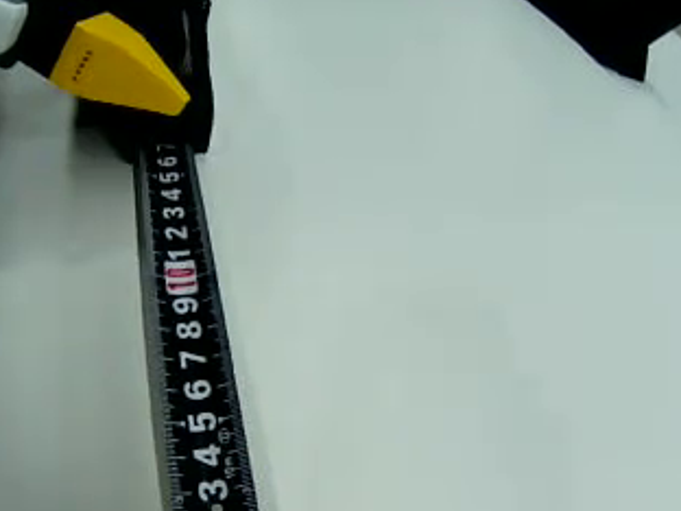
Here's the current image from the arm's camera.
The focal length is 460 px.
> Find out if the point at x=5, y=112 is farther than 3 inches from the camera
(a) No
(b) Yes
(b) Yes
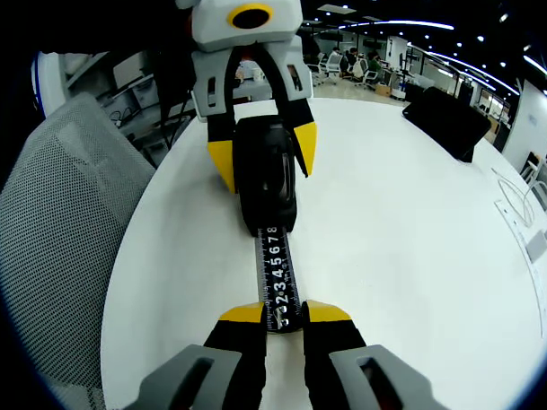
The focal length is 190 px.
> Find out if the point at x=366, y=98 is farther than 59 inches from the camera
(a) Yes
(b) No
(a) Yes
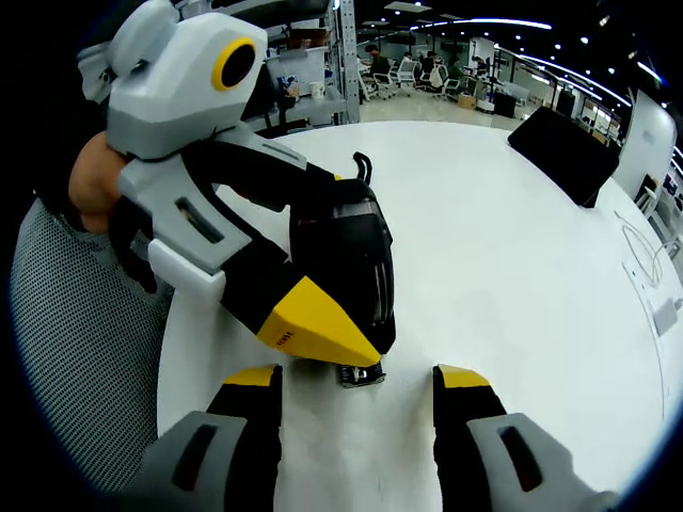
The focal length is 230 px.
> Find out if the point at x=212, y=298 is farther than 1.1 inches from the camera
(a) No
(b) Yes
(b) Yes
